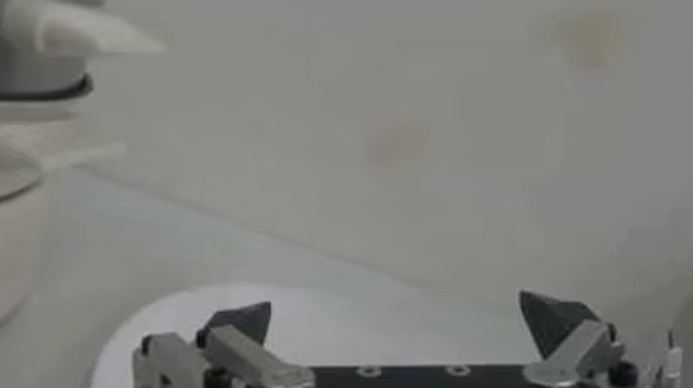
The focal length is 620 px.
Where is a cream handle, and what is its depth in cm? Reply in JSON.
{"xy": [49, 27], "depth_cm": 26.9}
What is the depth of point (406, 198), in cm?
67.1
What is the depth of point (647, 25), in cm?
64.4
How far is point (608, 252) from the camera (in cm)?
68.5
